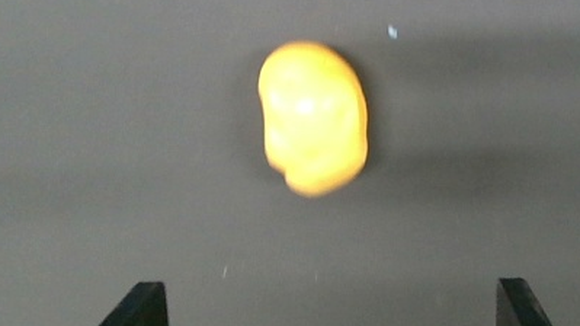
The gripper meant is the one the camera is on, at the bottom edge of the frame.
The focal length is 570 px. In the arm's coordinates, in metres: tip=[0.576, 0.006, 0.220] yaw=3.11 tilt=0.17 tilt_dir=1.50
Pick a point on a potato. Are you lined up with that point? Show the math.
Potato: pixel (314, 118)
Spot straight below the gripper: (353, 129)
Offset right in the picture ≈ -0.022 m
Offset up in the picture ≈ 0.009 m
Picture right, in the arm's axes = (cos(yaw), sin(yaw)) = (cos(3.11), sin(3.11)) = (-1.000, 0.032)
Picture up, in the arm's axes = (-sin(yaw), cos(yaw)) = (-0.032, -1.000)
Move = offset right × picture right + offset up × picture up = -0.022 × (-1.000, 0.032) + 0.009 × (-0.032, -1.000) = (0.022, -0.010) m
New position = tip + move = (0.576, 0.006) + (0.022, -0.010) = (0.598, -0.004) m
Distance to move = √(0.022² + (-0.010)²) = 0.024 m
Lined up (within 0.02 m)? 0.024 ≥ 0.02, so no
